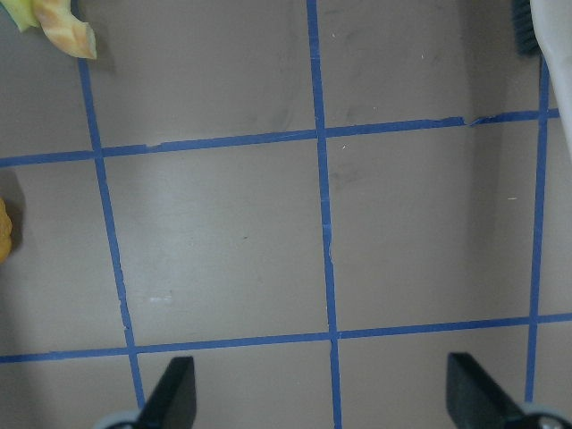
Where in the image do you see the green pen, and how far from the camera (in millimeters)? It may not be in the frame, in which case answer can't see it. can't see it
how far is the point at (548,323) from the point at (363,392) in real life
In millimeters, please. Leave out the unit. 238
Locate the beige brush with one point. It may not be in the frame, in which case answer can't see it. (549,26)
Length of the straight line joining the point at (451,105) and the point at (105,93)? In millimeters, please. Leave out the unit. 368
